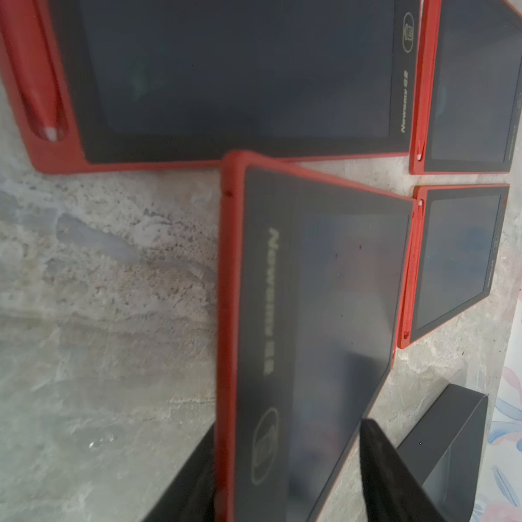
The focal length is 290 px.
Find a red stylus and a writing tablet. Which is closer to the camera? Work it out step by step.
Red stylus: pixel (20, 20), depth ≈ 8.8 cm
Writing tablet: pixel (142, 84), depth ≈ 10.9 cm
Depths: 8.8 < 10.9
Closer to the camera: red stylus
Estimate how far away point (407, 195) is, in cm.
24.5
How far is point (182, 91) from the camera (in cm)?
11.8
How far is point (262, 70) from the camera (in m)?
0.137
